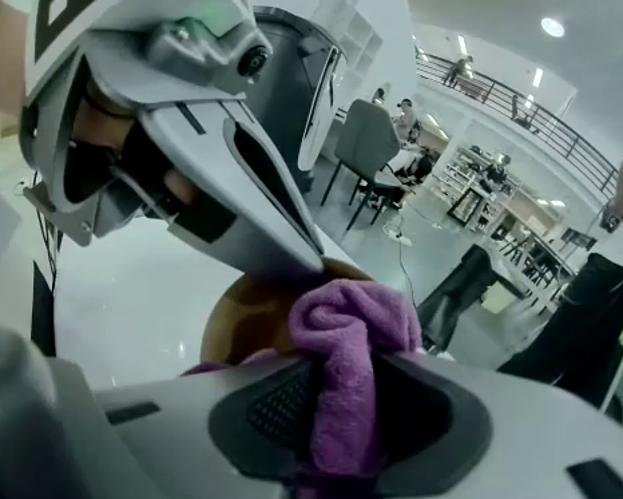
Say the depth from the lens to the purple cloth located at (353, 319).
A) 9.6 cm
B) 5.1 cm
A)
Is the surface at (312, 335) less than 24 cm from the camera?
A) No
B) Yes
B)
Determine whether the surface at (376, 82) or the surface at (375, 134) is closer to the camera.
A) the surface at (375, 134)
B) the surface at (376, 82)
A)
